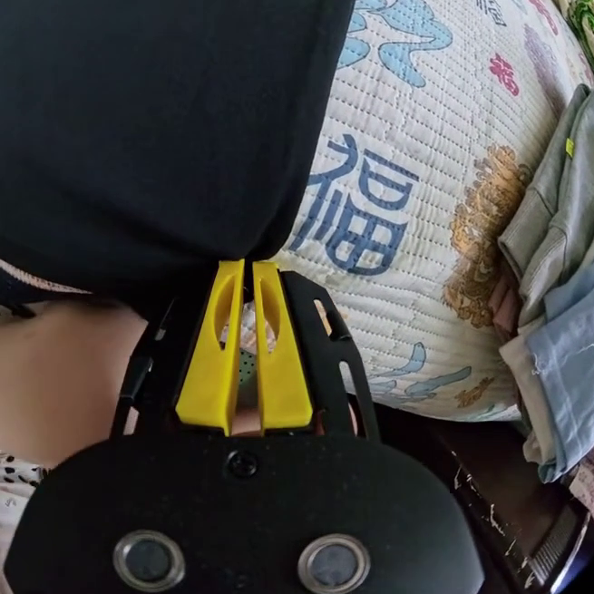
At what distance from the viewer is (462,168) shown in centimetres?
21.9

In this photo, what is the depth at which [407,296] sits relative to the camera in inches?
9.45

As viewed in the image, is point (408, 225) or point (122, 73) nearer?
point (122, 73)

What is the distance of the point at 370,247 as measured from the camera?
0.22 meters

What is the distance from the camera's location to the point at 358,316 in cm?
24.1

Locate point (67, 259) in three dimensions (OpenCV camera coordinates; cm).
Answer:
(-17.7, -2.5, 14.5)

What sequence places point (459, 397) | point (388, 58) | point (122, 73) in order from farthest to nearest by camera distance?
1. point (459, 397)
2. point (388, 58)
3. point (122, 73)

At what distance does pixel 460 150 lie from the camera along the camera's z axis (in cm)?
21.4

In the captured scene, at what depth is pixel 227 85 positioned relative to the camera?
132 millimetres

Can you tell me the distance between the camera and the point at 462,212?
8.99 inches

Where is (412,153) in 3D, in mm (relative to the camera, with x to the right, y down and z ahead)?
(114, -129, 208)

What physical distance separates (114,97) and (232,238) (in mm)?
139

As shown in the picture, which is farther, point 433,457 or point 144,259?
point 433,457

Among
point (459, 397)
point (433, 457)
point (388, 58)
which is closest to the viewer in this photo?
point (388, 58)

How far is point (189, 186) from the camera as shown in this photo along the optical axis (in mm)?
151

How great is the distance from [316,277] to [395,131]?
152mm

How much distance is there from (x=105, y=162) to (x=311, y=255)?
0.17m

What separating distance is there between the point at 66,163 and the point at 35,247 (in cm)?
7.4

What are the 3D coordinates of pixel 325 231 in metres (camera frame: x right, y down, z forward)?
(0.024, -0.053, 0.206)

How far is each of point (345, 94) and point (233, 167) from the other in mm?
123

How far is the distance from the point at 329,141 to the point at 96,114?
0.606 ft

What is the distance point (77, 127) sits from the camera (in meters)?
0.11
